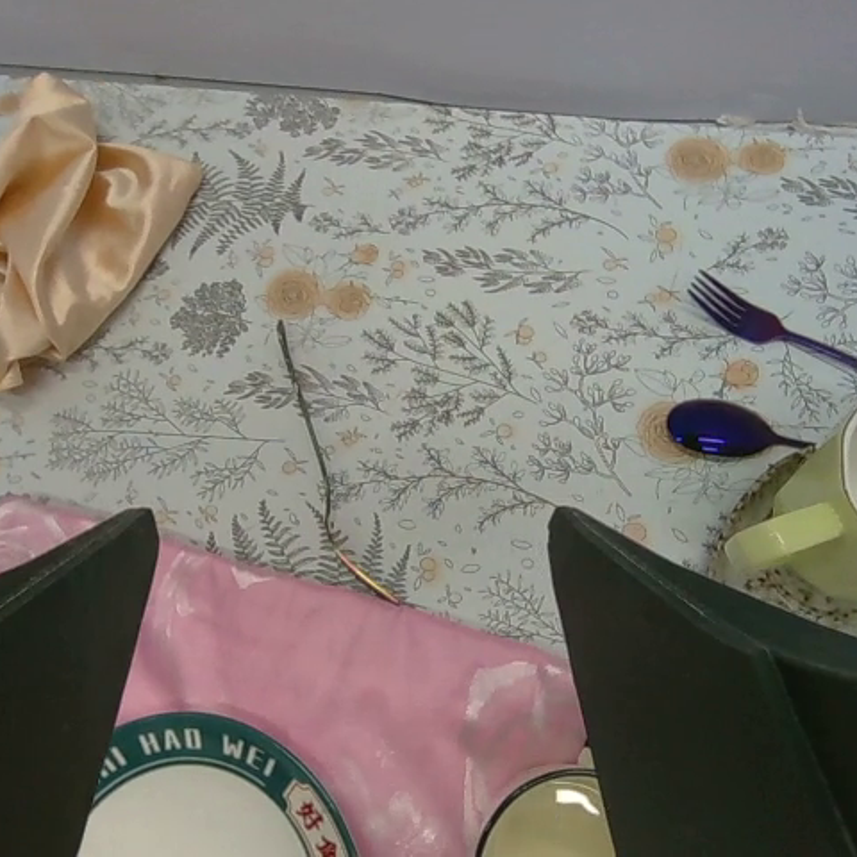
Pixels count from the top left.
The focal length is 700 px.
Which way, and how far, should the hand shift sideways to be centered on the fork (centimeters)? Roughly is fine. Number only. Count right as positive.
24
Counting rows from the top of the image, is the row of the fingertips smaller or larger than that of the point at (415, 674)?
Smaller.
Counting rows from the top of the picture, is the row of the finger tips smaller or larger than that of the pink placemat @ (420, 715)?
Smaller.
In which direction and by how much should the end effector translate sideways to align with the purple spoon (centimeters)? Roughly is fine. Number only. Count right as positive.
20
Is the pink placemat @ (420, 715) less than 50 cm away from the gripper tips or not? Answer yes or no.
Yes.
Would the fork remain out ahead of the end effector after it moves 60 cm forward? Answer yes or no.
No.
